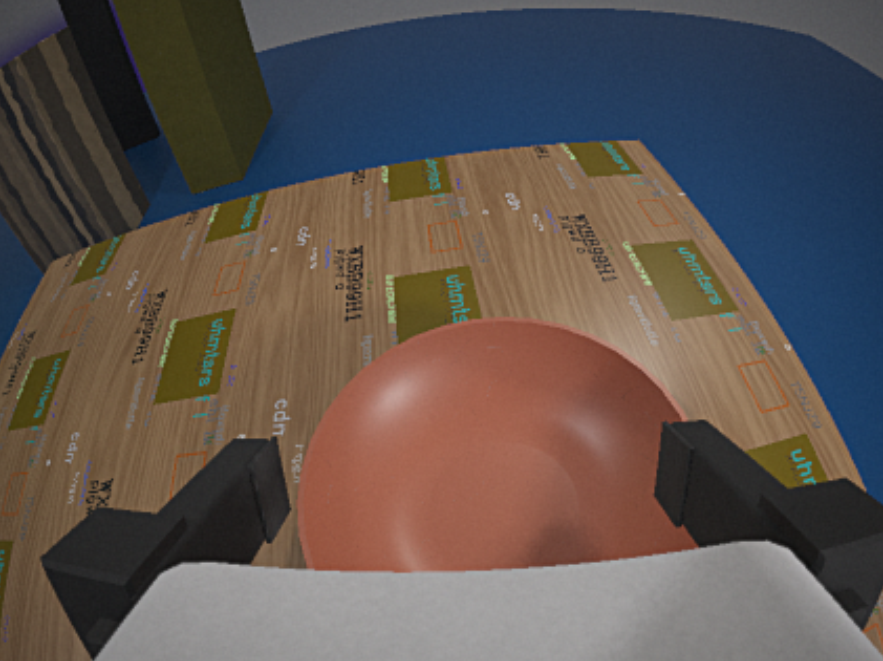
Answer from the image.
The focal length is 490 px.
forward distance from the jaw tips along the approach axis to the bowl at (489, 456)	122 mm
axial distance tip to the surface at (523, 427)	133 mm
the surface at (489, 567)/the surface at (131, 420) closer to jaws	The surface at (489, 567)
